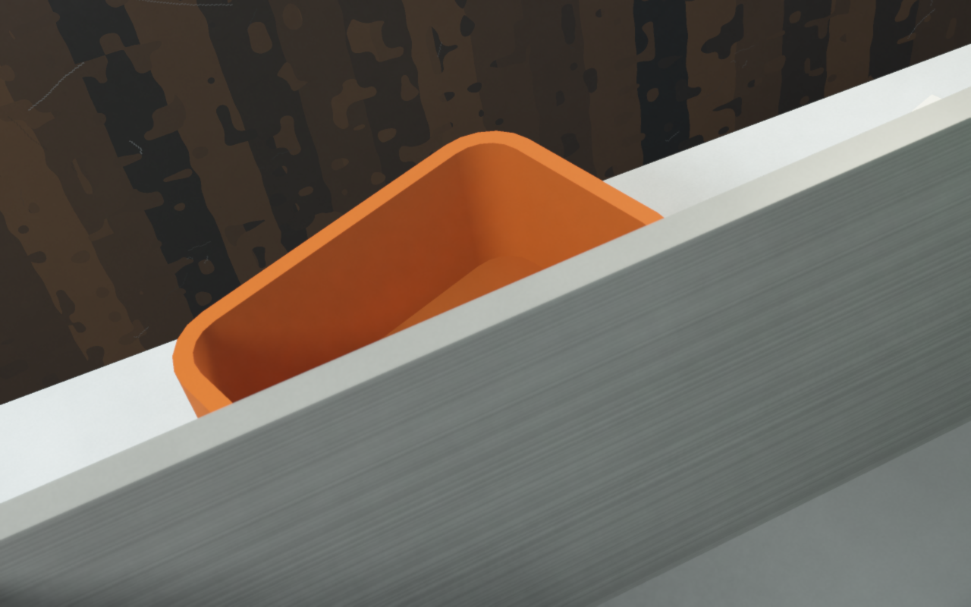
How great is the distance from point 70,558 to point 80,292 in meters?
0.449

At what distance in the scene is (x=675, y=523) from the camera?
30.2 cm

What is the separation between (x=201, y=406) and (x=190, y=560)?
89mm

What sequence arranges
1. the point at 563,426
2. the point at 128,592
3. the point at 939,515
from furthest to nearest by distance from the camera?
the point at 939,515 → the point at 563,426 → the point at 128,592

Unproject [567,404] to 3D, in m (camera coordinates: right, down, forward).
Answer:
(0.017, 0.021, 0.251)

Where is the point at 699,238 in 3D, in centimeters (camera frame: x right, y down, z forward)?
(4.2, -1.3, 23.5)

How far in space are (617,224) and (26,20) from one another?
322mm

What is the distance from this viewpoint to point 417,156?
0.664m

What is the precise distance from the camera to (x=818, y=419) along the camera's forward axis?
29.9 cm

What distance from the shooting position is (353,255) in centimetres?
36.0

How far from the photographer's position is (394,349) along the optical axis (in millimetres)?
225

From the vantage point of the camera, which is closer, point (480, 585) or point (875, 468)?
point (480, 585)

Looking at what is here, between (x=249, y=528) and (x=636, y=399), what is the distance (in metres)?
0.086

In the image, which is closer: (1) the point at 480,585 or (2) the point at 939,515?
(1) the point at 480,585

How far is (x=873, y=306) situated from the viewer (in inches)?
10.90

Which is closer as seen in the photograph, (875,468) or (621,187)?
(875,468)

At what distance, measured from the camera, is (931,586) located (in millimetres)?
303

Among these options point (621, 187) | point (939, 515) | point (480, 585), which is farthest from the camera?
point (621, 187)

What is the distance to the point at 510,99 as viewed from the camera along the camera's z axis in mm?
662

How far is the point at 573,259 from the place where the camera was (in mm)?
235

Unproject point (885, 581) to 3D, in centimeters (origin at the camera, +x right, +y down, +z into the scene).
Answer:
(10.2, 7.1, 30.6)

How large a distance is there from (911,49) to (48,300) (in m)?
0.536

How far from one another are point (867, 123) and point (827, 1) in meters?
0.296
